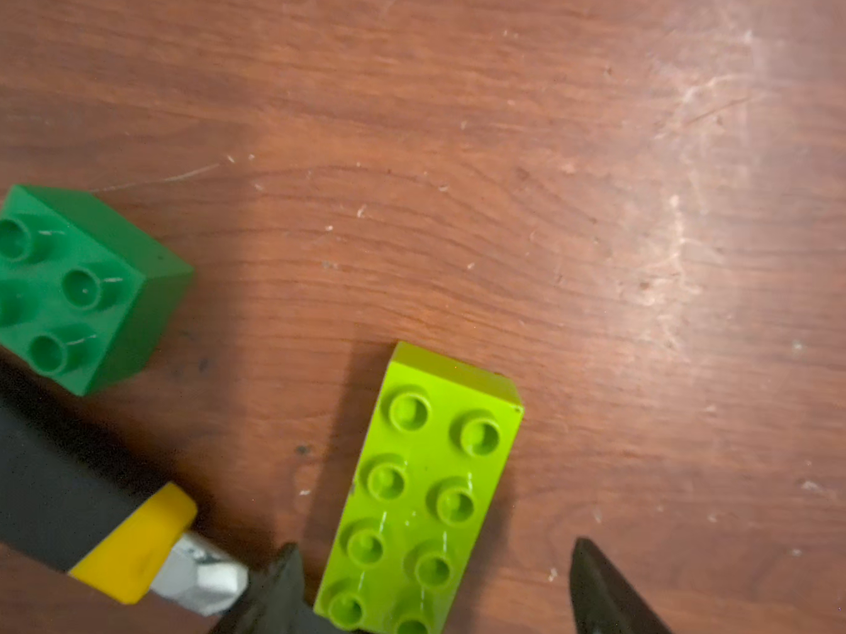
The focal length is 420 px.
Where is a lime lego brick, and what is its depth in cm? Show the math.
Pixel: (447, 408)
Opposite edges: (354, 478), (481, 523)
Span in pixels = √((481 - 354)² + (523 - 478)²) = 135 px
True span ≈ 3.0 cm
Depth = focal length · true span / span in pixels = 420 · 3.0 / 135 = 9.3 cm
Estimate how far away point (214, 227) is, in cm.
11.0
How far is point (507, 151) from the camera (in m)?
0.105
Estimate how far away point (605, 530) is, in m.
0.122
